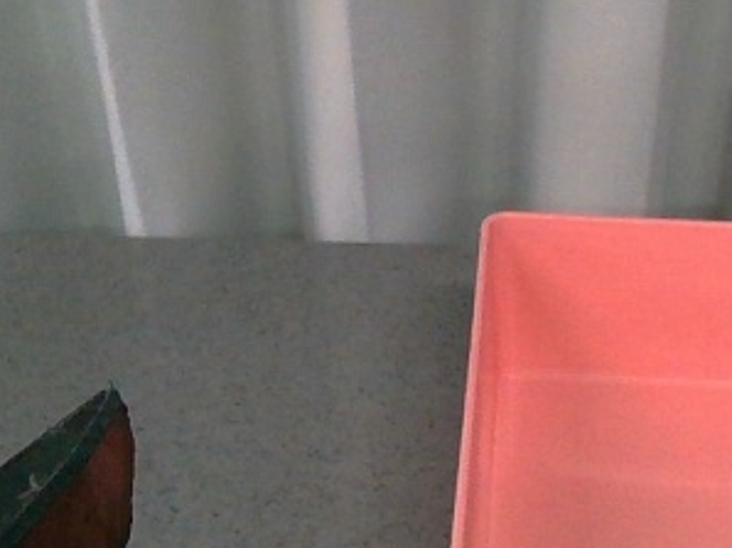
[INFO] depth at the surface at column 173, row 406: 56 cm
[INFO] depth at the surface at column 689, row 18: 61 cm
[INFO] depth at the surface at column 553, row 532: 47 cm
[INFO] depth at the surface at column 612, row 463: 50 cm
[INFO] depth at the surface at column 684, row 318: 53 cm
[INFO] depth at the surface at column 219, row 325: 62 cm
